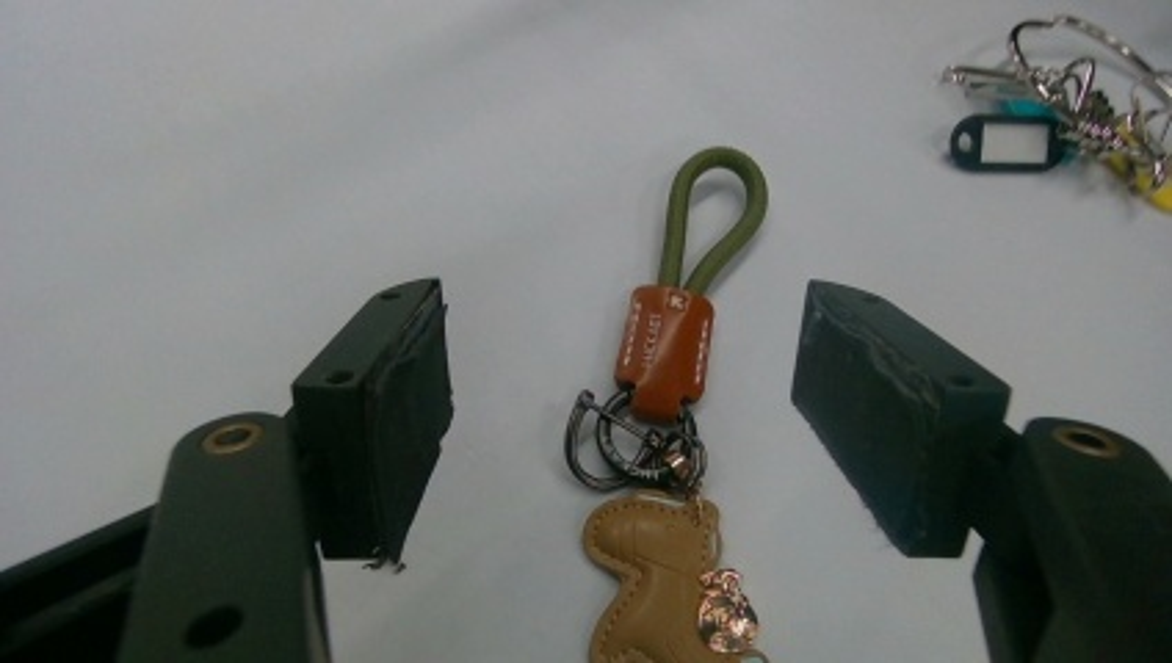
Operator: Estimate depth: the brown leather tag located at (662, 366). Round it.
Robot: About 7 inches.
